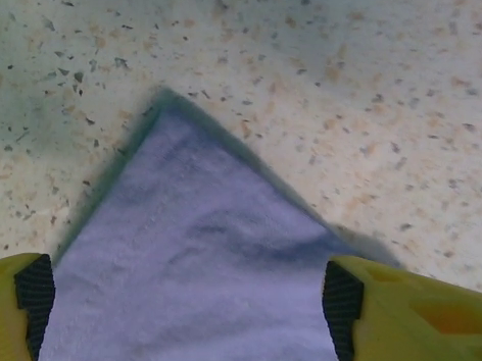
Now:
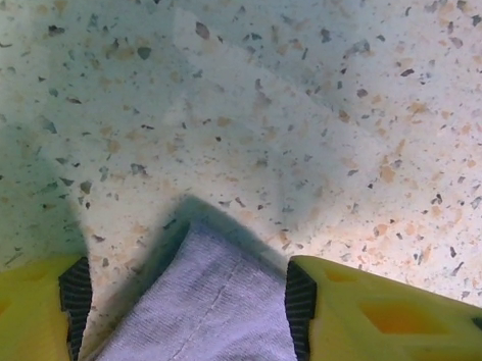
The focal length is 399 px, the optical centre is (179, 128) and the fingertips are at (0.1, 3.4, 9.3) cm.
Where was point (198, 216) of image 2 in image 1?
[171, 106]
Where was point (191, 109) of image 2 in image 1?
[162, 12]
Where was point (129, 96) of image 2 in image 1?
[111, 0]
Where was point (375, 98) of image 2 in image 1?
[317, 6]
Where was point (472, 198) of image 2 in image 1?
[409, 99]
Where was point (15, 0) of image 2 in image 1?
out of view
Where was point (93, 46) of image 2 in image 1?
out of view
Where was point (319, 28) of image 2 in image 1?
out of view
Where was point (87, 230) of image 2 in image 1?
[80, 114]
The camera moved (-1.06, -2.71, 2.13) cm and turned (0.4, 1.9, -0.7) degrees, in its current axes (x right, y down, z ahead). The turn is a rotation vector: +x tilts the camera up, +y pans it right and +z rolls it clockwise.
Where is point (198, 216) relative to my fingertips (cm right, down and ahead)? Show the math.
Match in image 1: (171, 106)
Lens distortion: small
Without the rotation = (171, 106) rotated by (-0.4, -1.9, 0.7) degrees = (158, 109)
Disparity in y = 109 - 216 = -107 px
Pixels from centre = 109 - 128 = -19 px
Depth = (focal length × move down - pixels from centre × move ahead) / disparity = (399 × (-2.71) - (-19) × 2.13) / (-107) = (-1081.29 - (-40.47)) / (-107) = -1040.82 / (-107) = 9.7 cm
Right of the camera = (x - centre x) × depth / focal length = (198 - 179) × 9.7 / 399 = 0.5 cm
Down from the camera = (y - centre y) × depth / focal length = (216 - 128) × 9.7 / 399 = 2.1 cm
Offset = (right, down, depth) - fingertips = (0.5, 2.1, 9.7) - (0.1, 3.4, 9.3) = (0.4, -1.3, 0.4) cm
Between the fingers? maybe
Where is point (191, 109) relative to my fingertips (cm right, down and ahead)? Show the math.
Match in image 1: (162, 12)
Lens distortion: small
Without the rotation = (162, 12) rotated by (-0.4, -1.9, 0.7) degrees = (150, 15)
Disparity in y = 15 - 109 = -94 px
Pixels from centre = 15 - 128 = -113 px
Depth = (focal length × move down - pixels from centre × move ahead) / disparity = (399 × (-2.71) - (-113) × 2.13) / (-94) = (-1081.29 - (-240.69)) / (-94) = -840.6 / (-94) = 8.9 cm
Right of the camera = (x - centre x) × depth / focal length = (191 - 179) × 8.9 / 399 = 0.3 cm
Down from the camera = (y - centre y) × depth / focal length = (109 - 128) × 8.9 / 399 = -0.4 cm
Offset = (right, down, depth) - fingertips = (0.3, -0.4, 8.9) - (0.1, 3.4, 9.3) = (0.2, -3.8, -0.4) cm
Between the fingers? no
